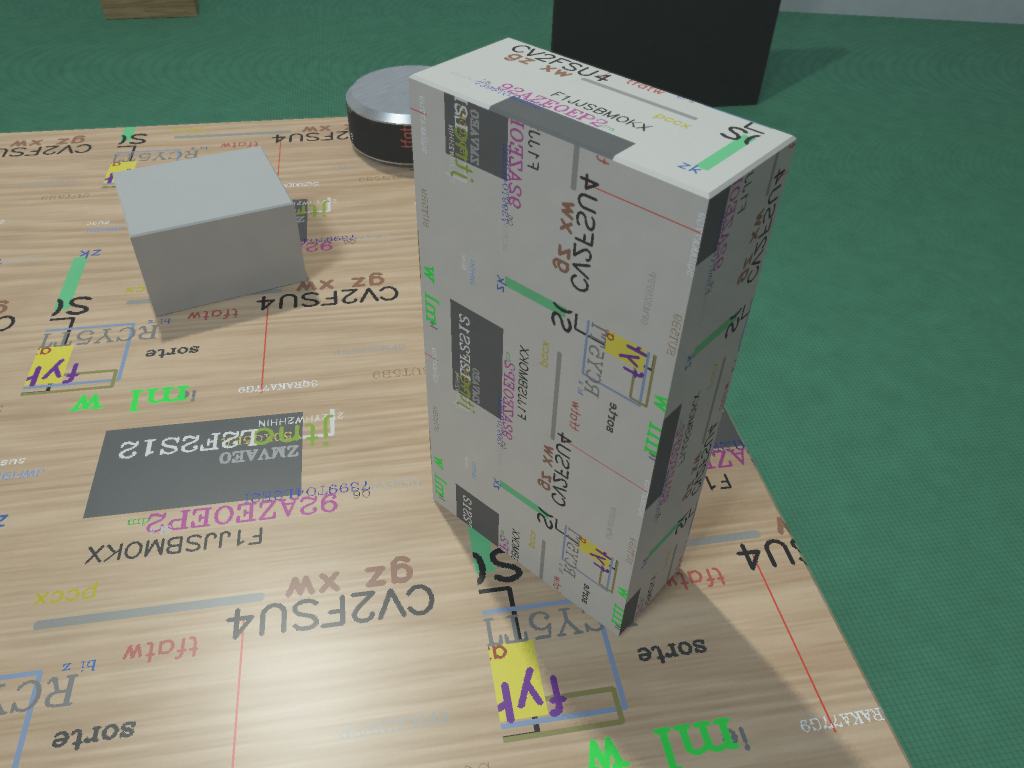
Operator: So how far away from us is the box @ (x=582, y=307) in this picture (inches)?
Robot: Maybe 8 in.
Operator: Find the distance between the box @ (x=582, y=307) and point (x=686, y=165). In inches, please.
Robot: The distance is about 2 in.
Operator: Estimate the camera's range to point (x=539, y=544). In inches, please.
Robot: Close to 11 in.
